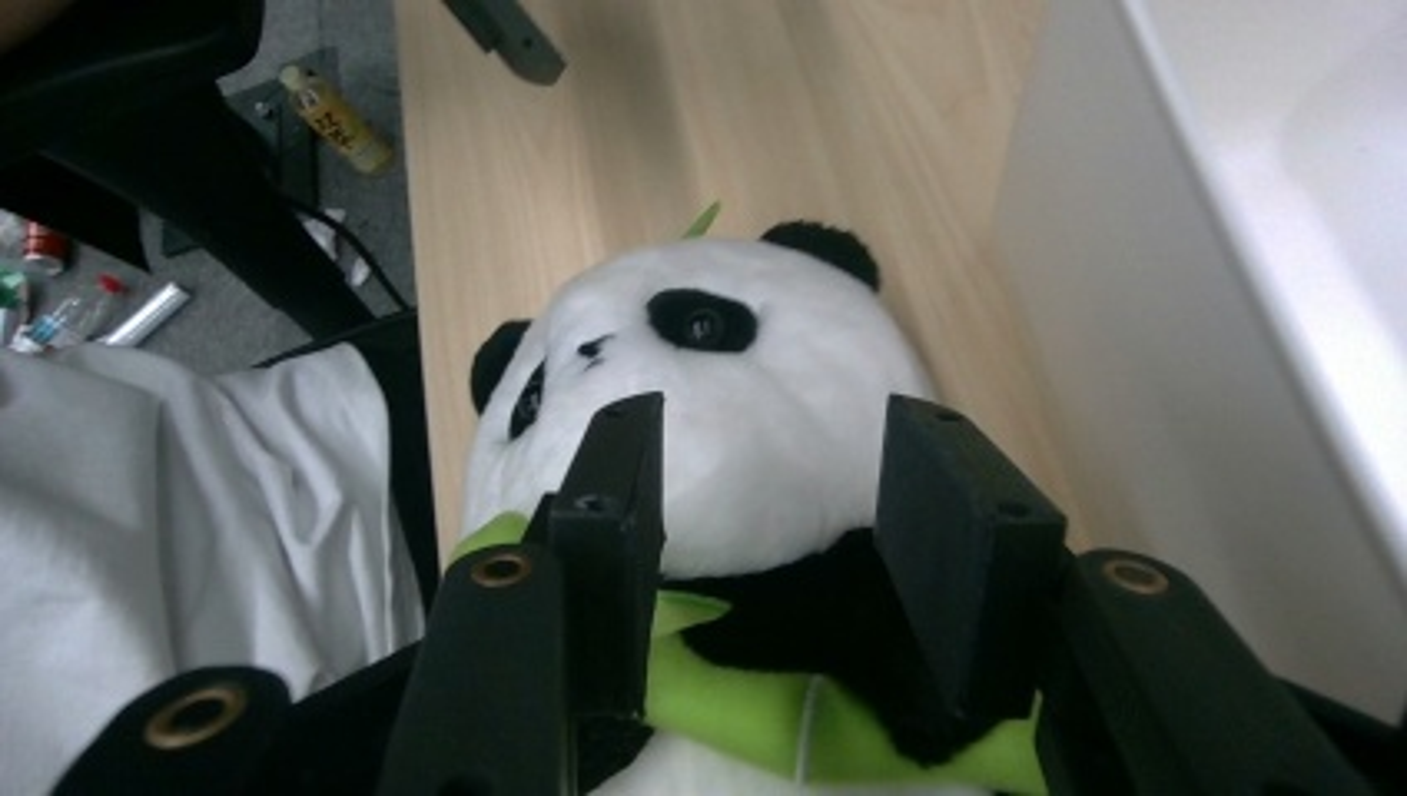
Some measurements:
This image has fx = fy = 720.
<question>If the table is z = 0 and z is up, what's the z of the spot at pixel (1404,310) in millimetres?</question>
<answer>43 mm</answer>
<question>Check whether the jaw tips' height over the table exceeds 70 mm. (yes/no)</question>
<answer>Yes</answer>
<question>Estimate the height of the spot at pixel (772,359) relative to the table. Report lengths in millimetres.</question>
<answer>99 mm</answer>
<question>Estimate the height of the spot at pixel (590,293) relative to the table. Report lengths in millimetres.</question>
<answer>100 mm</answer>
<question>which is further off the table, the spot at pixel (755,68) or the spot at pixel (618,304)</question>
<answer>The spot at pixel (618,304)</answer>
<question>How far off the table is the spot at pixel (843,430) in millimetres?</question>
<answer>95 mm</answer>
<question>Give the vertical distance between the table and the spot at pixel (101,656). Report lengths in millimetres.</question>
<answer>19 mm</answer>
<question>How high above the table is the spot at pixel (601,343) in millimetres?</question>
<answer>106 mm</answer>
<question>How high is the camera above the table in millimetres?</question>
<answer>256 mm</answer>
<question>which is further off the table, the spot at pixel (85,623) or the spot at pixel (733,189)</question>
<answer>The spot at pixel (85,623)</answer>
